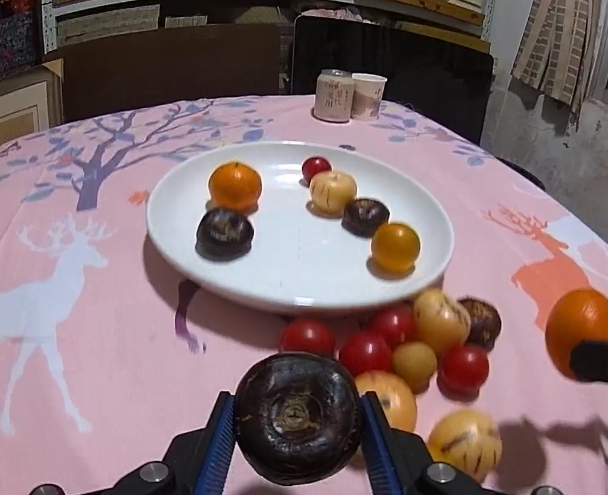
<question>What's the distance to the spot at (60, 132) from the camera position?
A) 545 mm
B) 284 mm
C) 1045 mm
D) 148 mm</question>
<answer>A</answer>
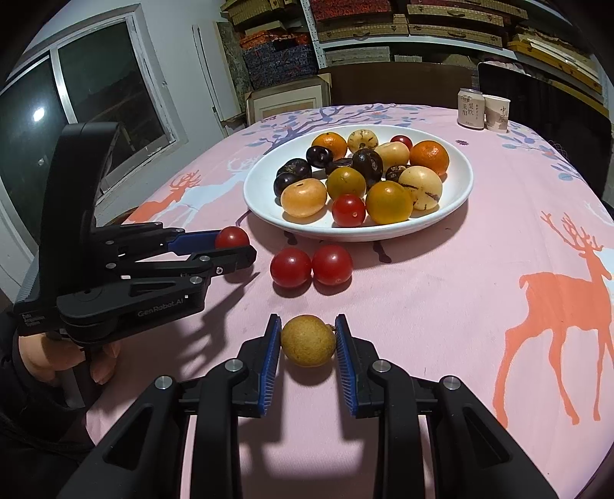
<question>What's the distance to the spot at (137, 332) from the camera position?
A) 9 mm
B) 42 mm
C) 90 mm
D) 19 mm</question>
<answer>C</answer>
